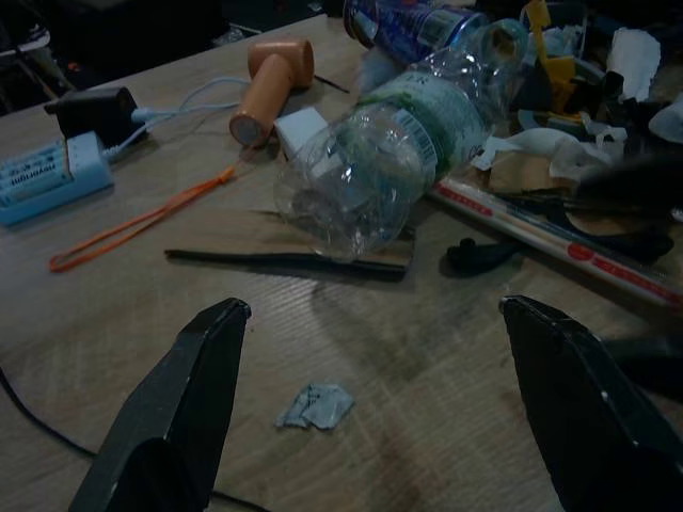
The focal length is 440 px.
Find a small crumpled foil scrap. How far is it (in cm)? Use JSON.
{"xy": [316, 404], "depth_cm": 21.8}
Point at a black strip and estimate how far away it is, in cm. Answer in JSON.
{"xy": [289, 260], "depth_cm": 29.0}
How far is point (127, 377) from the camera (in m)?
0.239
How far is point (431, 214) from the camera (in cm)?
30.9
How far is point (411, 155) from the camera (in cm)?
24.2
